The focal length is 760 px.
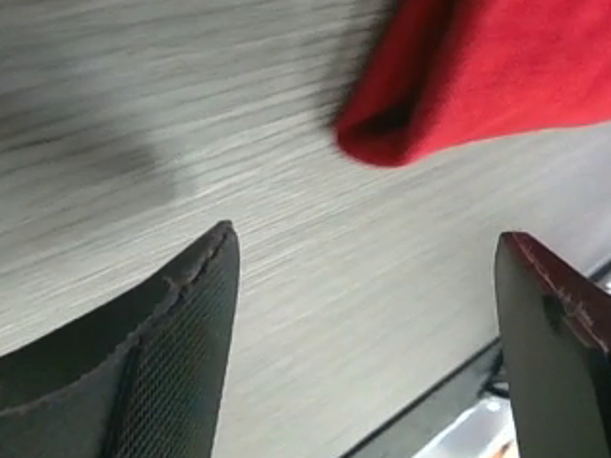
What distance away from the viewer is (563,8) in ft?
0.56

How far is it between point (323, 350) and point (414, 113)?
14.1 centimetres

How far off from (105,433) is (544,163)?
0.28 m

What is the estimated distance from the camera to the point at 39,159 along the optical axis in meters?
0.12

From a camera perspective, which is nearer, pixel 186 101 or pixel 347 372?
pixel 186 101

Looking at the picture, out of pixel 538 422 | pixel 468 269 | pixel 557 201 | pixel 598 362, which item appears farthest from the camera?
pixel 557 201

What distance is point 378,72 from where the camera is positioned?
0.17m

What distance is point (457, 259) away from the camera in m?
0.33

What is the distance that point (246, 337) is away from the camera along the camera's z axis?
229 millimetres

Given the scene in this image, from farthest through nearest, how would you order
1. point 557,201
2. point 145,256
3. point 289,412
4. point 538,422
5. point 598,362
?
point 557,201, point 289,412, point 145,256, point 538,422, point 598,362

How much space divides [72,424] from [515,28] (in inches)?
5.08

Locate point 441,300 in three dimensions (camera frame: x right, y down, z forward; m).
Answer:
(0.064, 0.033, 0.355)

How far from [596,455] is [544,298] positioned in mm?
26

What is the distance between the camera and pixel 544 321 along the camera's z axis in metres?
0.10

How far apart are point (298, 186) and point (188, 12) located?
71 mm

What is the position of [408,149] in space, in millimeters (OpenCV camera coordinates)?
(23, -18, 167)

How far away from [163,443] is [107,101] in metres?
0.06

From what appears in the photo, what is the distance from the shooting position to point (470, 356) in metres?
0.50

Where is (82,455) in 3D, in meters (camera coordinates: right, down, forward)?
(-0.019, 0.019, 0.071)

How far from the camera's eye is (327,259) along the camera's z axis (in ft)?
0.75

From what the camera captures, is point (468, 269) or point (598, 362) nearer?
point (598, 362)

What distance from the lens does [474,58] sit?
157mm

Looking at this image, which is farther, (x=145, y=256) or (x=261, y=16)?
(x=145, y=256)
